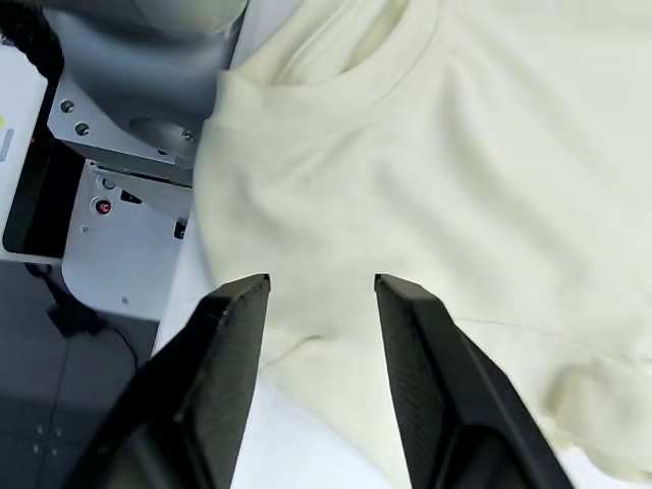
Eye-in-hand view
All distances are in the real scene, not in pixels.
Operator: What's the distance between the spot at (x=228, y=473) and the spot at (x=143, y=68)?
Robot: Approximately 16.7 centimetres.
Operator: Which of the spot at (x=256, y=277) and the spot at (x=143, y=68) is at the greater distance from the camera?
Robot: Looks like the spot at (x=143, y=68).
Operator: What distance separates the spot at (x=256, y=277) from the spot at (x=181, y=75)?
Robot: Straight line: 11.3 centimetres.
Operator: Please give distance of the spot at (x=377, y=83) from the spot at (x=89, y=116).
Robot: I get 21.1 centimetres.
